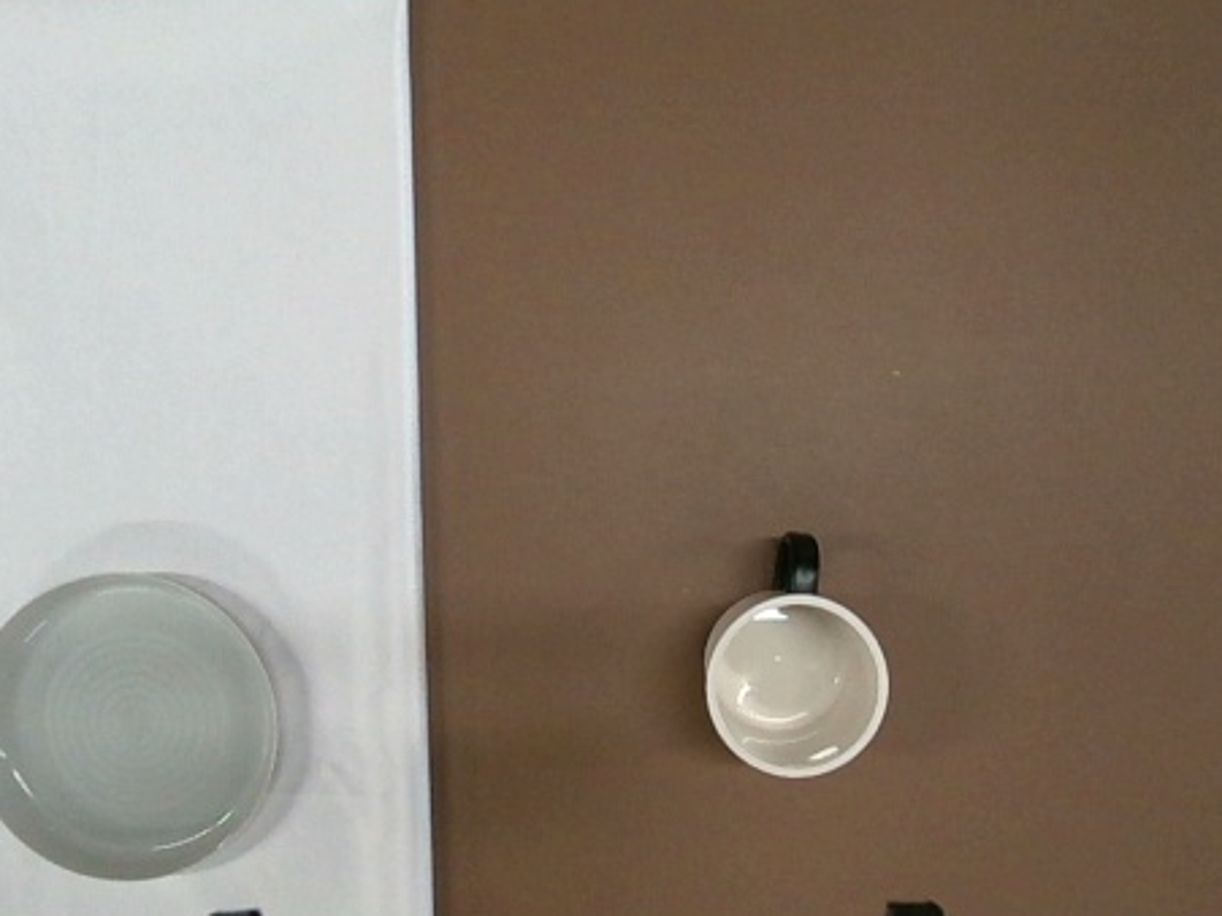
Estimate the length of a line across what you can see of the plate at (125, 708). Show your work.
True size ~ 18.1 cm
Opposite edges: (123, 575), (123, 876)
Size in pixels = 876 - 575 = 301 px
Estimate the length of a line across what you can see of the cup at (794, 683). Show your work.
True size ~ 10.1 cm
Opposite edges: (743, 600), (845, 763)
Size in pixels = sqrt((845 - 743)**2 + (763 - 600)**2) = 192 px
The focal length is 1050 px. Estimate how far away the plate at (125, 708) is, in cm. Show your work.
Distance from the camera = focal length * true size / size in pixels = 1050 * 18.1 / 301 = 63.1 cm
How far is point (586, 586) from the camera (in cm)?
62.6
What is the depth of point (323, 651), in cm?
62.8
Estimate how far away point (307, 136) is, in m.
0.614
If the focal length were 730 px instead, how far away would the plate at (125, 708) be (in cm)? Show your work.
Distance from the camera = focal length * true size / size in pixels = 730 * 18.1 / 301 = 43.9 cm
